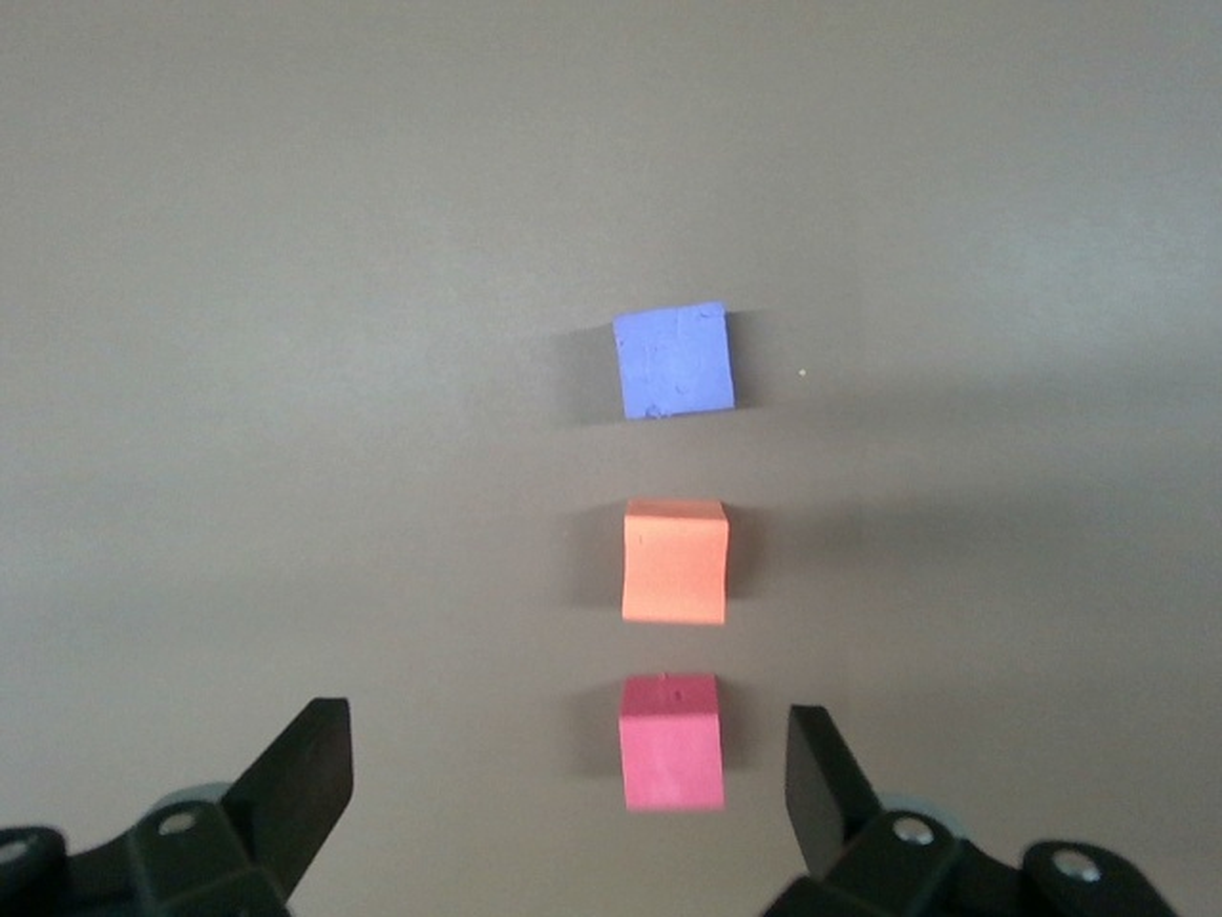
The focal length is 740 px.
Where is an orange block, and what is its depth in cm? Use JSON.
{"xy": [676, 539], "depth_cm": 43.2}
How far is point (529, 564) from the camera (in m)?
0.49
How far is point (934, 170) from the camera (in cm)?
44.2
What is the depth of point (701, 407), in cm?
41.5
